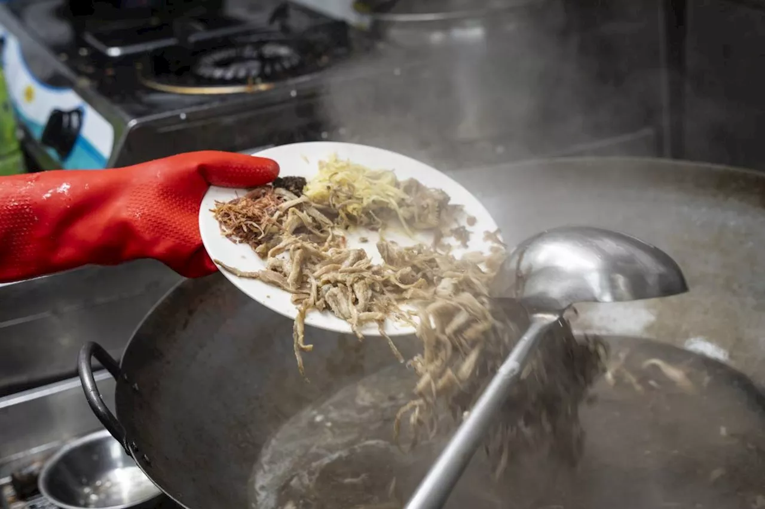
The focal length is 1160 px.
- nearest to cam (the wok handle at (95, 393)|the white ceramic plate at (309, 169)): The wok handle.
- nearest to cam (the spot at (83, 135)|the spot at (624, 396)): The spot at (624, 396).
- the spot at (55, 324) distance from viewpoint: 45.6in.
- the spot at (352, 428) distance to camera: 42.7in.
